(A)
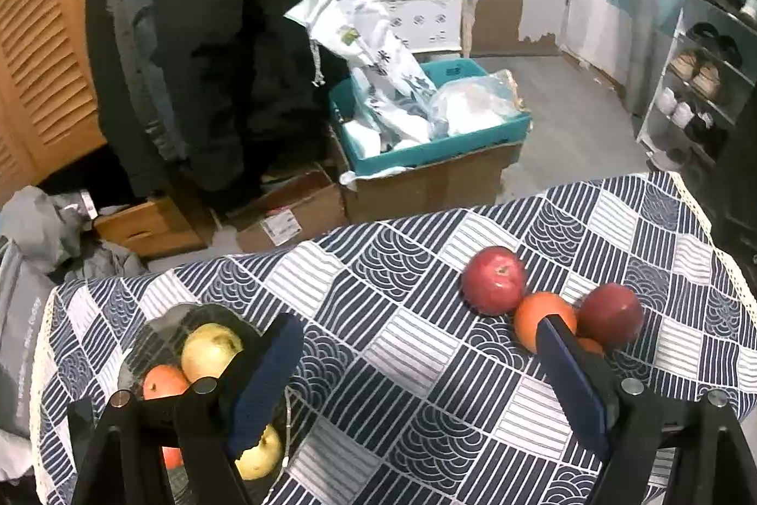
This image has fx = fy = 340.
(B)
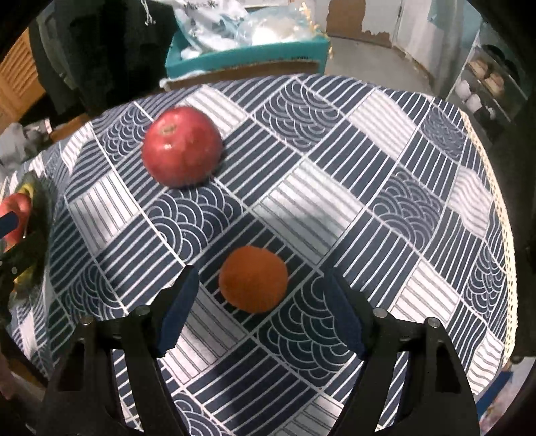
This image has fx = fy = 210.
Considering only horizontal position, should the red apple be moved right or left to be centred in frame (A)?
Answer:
left
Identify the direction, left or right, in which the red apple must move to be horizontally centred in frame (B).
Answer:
right
